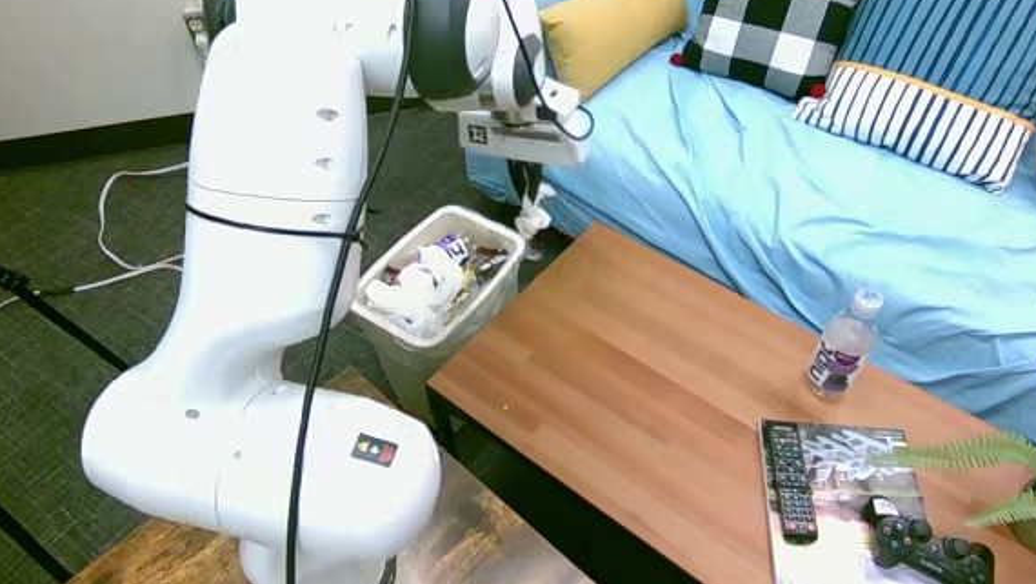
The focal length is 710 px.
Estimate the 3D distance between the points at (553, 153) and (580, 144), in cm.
4.4
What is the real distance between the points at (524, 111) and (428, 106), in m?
0.149
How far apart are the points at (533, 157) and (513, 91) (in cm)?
19.5
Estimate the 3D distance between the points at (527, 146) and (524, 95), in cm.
17.4
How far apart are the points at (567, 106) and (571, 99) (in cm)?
1.8
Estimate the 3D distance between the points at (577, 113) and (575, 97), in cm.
2.4
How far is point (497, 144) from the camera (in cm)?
106.8
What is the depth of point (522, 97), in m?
0.876
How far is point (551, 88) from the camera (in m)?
1.001
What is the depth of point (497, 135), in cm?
105.7
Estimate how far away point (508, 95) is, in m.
0.873
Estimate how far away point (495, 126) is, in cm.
105.1
